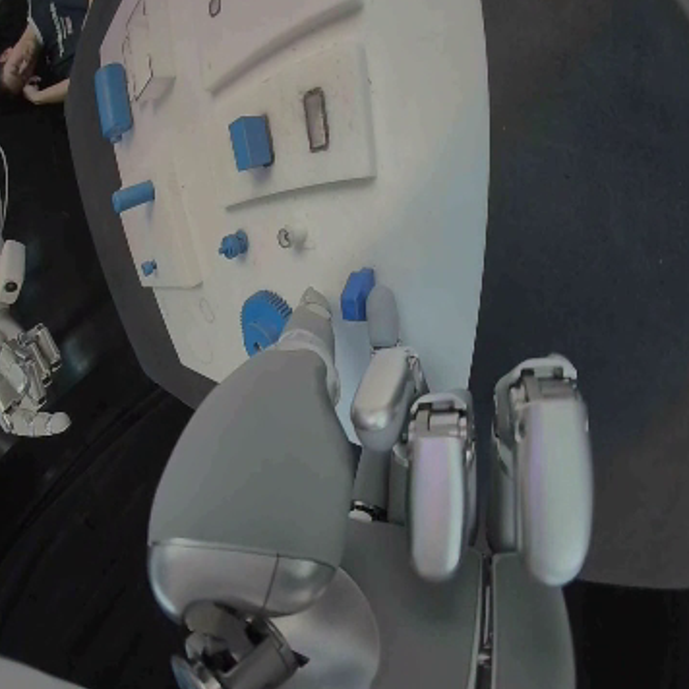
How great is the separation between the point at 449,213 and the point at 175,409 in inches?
44.70

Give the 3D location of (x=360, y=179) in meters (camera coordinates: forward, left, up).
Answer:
(0.123, -0.008, 0.067)

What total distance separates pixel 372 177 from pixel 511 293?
83 mm

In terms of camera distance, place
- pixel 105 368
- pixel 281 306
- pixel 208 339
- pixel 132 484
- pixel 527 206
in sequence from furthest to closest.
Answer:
pixel 105 368 → pixel 132 484 → pixel 208 339 → pixel 281 306 → pixel 527 206

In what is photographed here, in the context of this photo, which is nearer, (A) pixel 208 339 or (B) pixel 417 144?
(B) pixel 417 144

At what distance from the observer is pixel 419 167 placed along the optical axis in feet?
0.354

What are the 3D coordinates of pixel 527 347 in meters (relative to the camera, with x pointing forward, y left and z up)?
(0.125, -0.101, 0.000)

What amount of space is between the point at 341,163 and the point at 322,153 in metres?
0.011

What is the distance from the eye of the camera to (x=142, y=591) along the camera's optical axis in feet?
1.409

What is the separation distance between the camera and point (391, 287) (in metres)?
0.145

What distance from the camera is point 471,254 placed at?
11.5 centimetres

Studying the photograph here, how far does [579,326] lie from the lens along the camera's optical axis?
0.104 metres

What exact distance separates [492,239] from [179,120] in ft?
0.755

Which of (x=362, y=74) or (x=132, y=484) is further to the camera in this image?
(x=132, y=484)

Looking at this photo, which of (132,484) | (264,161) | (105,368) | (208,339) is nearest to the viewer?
(264,161)

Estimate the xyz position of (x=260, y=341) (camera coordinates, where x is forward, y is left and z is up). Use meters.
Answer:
(0.199, 0.065, 0.002)

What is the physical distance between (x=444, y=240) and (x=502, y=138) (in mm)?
47

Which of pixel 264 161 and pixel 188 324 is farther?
pixel 188 324

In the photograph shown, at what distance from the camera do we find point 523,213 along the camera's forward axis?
9.8 centimetres

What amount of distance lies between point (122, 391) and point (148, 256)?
3.490 ft

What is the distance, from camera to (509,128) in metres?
0.084

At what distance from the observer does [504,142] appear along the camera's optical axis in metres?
0.087

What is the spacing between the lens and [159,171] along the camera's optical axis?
18.0 cm
